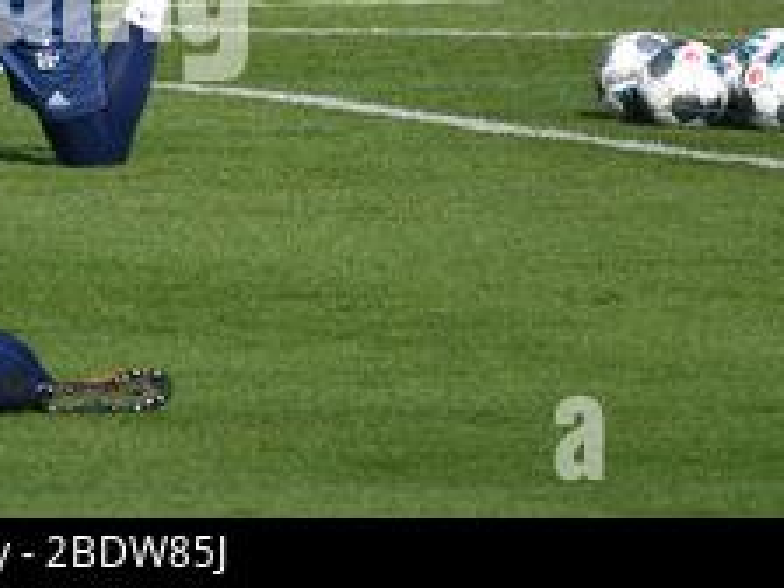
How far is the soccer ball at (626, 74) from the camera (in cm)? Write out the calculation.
Edge pixels: (657, 30), (609, 112)
Real span ≈ 34.3 cm
Span in pixels = sqrt((657 - 609)^2 + (112 - 30)^2) = 95 px
Focal length ≈ 5310 px
Distance from the camera = focal length * real span / span in pixels = 5310 * 34.3 / 95 = 1917.2 cm
